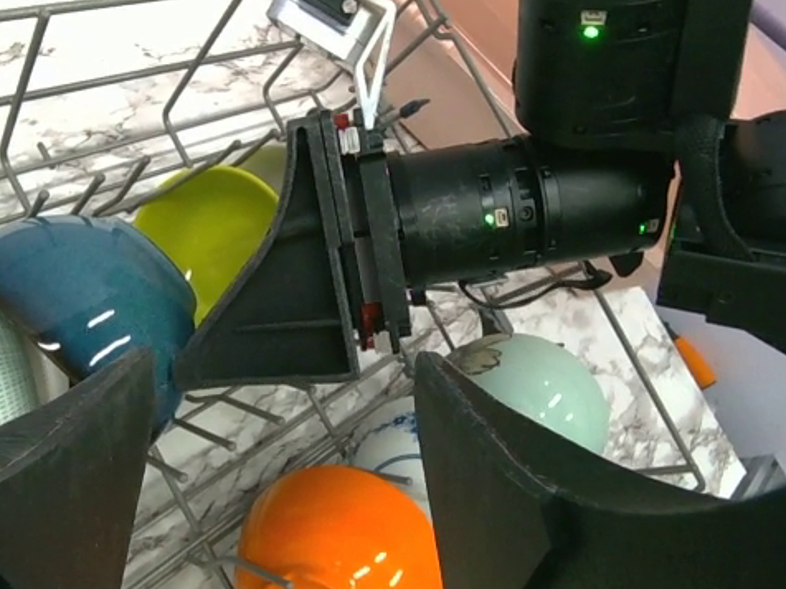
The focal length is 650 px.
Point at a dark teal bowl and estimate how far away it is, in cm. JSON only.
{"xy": [85, 284], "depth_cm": 25.3}
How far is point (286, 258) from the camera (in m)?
0.244
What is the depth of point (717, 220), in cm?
21.4
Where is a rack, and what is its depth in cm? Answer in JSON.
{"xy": [106, 183], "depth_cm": 43.8}
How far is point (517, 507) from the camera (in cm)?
7.5
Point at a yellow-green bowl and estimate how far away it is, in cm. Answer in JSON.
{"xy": [210, 225], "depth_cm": 38.7}
